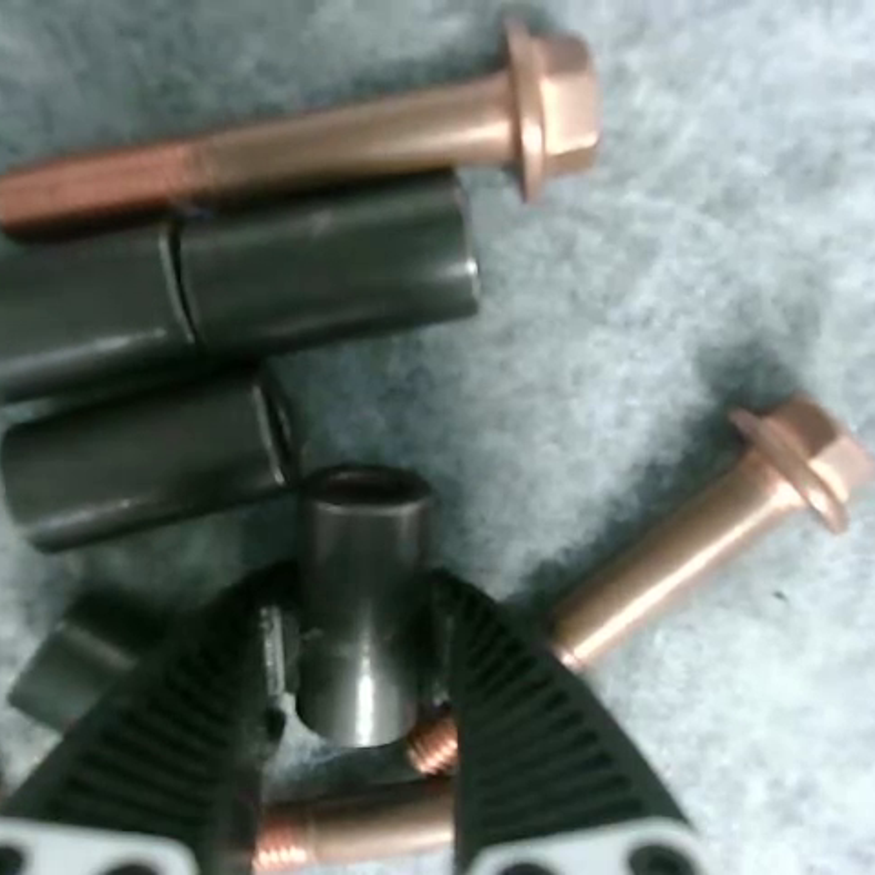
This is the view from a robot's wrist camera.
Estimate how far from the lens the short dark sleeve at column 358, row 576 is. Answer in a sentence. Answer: From where the picture was taken, the short dark sleeve at column 358, row 576 is about 10.0 centimeters away.
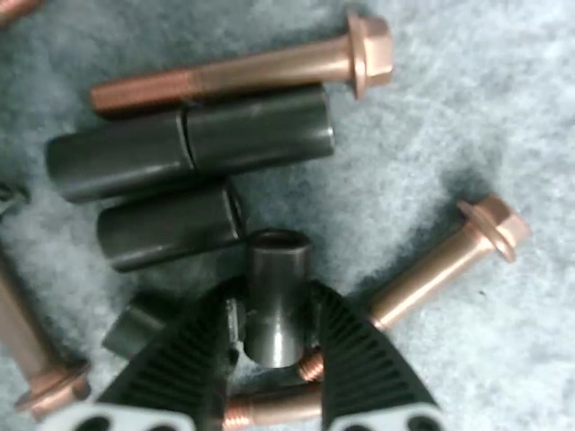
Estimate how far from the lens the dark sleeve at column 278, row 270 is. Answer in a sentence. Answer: From where the picture was taken, the dark sleeve at column 278, row 270 is about 9.8 centimeters away.
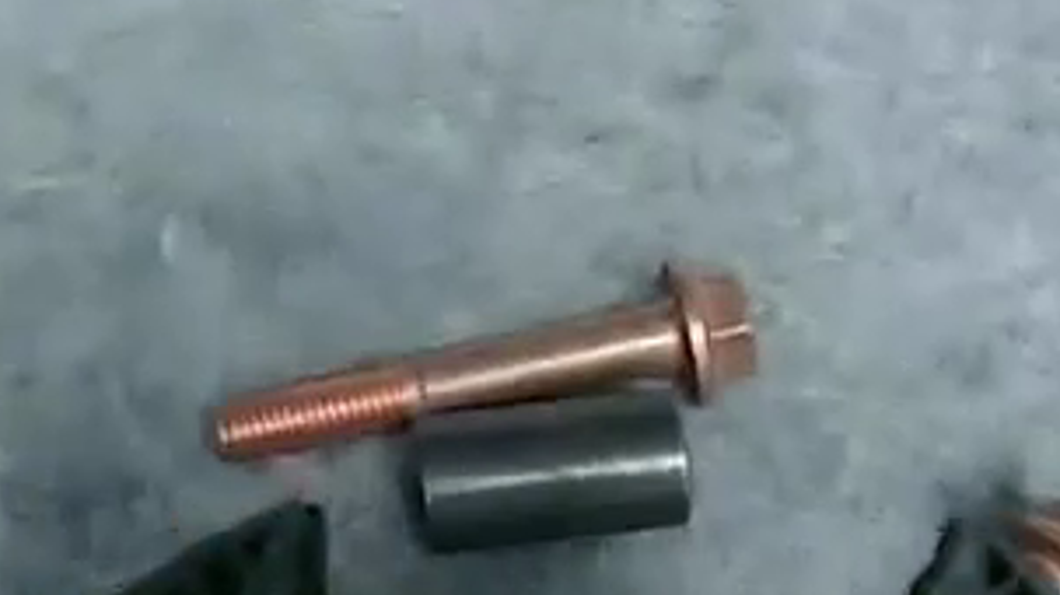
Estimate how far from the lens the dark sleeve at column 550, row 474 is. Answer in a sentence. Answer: From where the picture was taken, the dark sleeve at column 550, row 474 is about 19.3 centimeters away.
